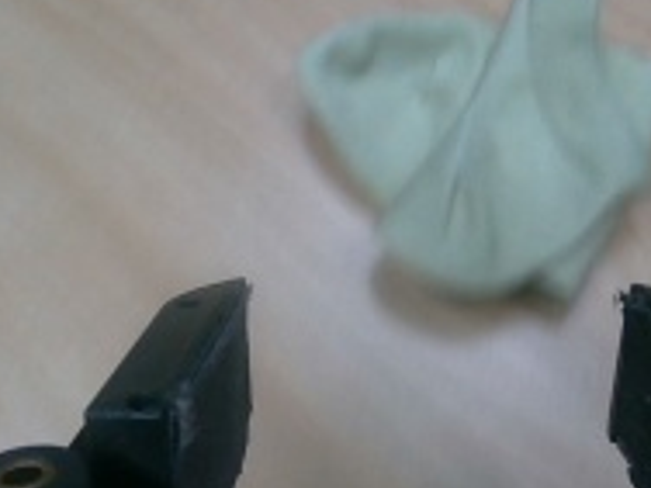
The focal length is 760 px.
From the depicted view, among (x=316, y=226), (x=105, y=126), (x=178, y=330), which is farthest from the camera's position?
(x=105, y=126)

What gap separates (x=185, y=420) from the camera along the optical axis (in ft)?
0.238

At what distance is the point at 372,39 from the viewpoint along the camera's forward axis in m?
0.225

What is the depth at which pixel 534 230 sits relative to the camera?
190mm

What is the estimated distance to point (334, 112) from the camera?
0.712ft

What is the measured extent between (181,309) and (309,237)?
0.349ft

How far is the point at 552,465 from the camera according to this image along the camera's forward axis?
165mm

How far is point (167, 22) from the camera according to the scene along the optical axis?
24.0 centimetres

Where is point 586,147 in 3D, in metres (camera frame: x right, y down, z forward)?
(0.070, -0.026, 0.201)

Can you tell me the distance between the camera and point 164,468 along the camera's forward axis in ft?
0.231

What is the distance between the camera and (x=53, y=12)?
0.805ft

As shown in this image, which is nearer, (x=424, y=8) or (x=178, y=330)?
(x=178, y=330)

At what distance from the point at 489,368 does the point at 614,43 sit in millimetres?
112

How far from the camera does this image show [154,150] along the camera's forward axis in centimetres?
21.6

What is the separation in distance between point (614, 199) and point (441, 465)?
0.276ft

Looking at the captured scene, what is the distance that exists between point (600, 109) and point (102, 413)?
7.00 inches

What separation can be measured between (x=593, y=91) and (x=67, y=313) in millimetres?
154

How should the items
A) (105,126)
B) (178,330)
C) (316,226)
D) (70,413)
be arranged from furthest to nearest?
1. (105,126)
2. (316,226)
3. (70,413)
4. (178,330)

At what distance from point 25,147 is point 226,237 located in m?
0.067

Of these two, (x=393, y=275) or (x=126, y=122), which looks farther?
(x=126, y=122)

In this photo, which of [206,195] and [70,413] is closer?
[70,413]

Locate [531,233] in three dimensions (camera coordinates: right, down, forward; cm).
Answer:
(5.2, -0.2, 19.0)

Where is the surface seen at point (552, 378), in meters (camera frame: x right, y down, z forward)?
(0.054, 0.032, 0.176)
